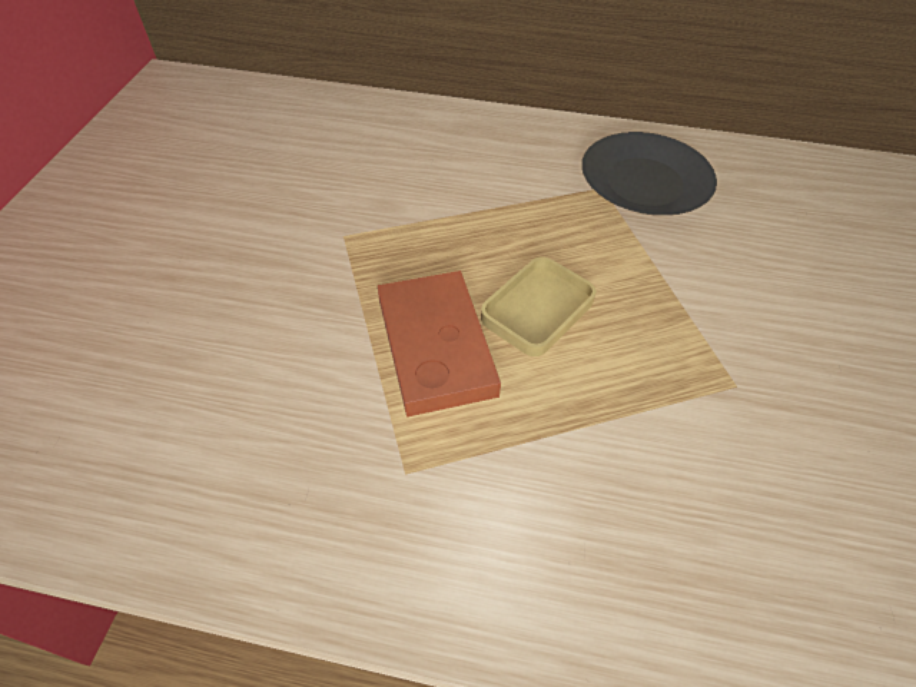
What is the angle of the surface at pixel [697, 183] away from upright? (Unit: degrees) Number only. 65
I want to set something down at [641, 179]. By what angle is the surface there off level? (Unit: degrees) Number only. 0
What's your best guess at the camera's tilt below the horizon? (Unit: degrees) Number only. 53
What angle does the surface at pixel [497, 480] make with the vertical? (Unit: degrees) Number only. 90
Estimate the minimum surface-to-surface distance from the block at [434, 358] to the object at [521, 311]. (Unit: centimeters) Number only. 1.1
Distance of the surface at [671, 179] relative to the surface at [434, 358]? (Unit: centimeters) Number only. 51.7
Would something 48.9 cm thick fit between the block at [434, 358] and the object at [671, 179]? no
